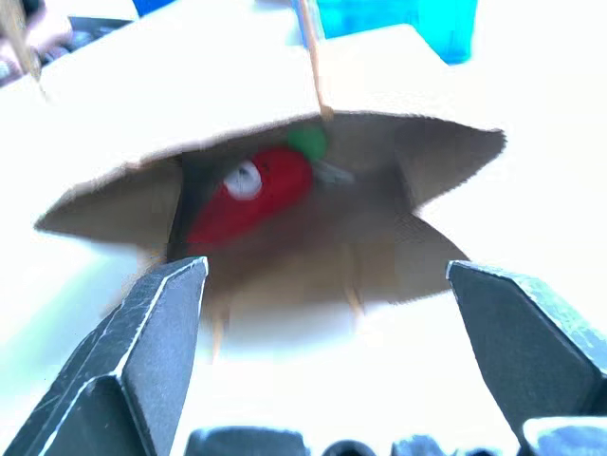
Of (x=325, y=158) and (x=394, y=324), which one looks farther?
(x=325, y=158)

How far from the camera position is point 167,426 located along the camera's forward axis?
0.225 ft

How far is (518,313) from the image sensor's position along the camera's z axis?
2.88 inches

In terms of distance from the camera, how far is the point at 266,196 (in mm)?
257

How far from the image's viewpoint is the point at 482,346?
0.287ft

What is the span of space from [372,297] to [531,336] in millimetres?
131

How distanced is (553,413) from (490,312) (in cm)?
2.3

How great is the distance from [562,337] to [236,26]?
1.762ft

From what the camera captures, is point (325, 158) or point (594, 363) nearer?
point (594, 363)

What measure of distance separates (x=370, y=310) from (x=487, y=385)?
0.11 m

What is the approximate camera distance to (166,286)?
77 millimetres

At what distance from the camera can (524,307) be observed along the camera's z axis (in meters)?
0.07

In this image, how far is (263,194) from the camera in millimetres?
257

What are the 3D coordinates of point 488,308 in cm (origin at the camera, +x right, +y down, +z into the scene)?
(4.3, 1.8, 8.4)

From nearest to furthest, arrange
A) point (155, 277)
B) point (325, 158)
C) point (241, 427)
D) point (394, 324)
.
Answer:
point (241, 427), point (155, 277), point (394, 324), point (325, 158)

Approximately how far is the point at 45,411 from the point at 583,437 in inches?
2.94

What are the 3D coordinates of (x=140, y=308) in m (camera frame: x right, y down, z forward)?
(-0.029, 0.015, 0.069)

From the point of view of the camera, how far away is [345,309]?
19.8 cm

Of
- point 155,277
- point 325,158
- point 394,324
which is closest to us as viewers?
point 155,277

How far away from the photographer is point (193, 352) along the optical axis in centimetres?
8.6

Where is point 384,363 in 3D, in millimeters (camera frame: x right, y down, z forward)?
(40, 64, 175)

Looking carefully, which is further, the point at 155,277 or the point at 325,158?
the point at 325,158
